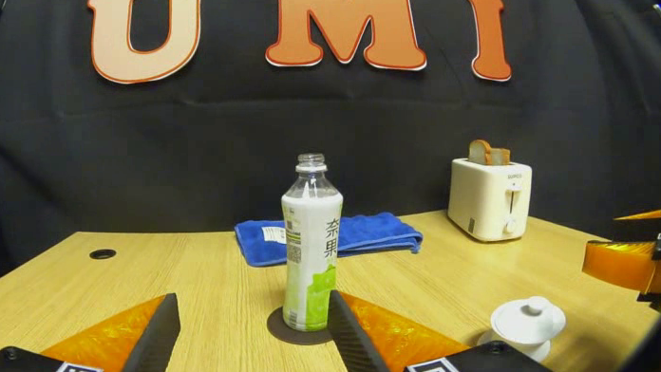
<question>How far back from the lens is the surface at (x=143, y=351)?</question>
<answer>About 8.0 cm</answer>
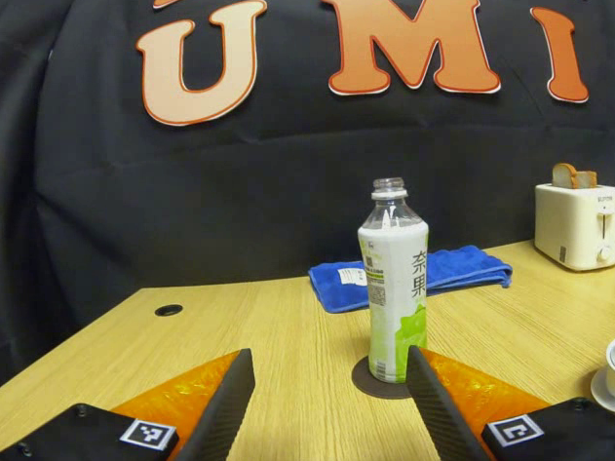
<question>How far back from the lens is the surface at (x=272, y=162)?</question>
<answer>About 58.9 cm</answer>
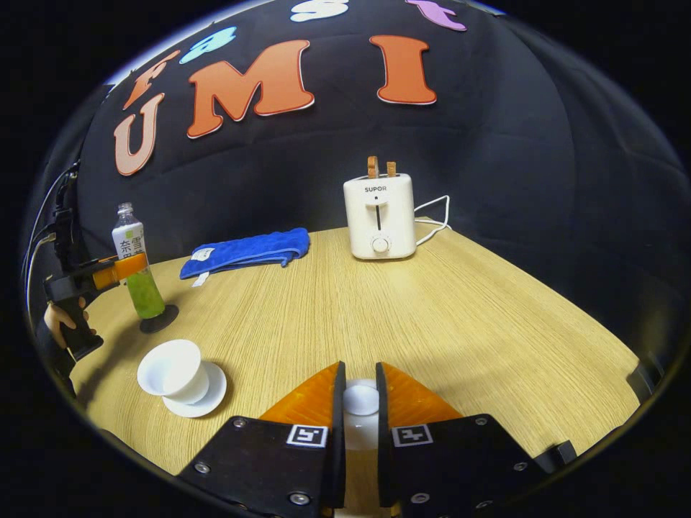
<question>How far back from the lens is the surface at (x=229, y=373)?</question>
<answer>About 20.0 cm</answer>
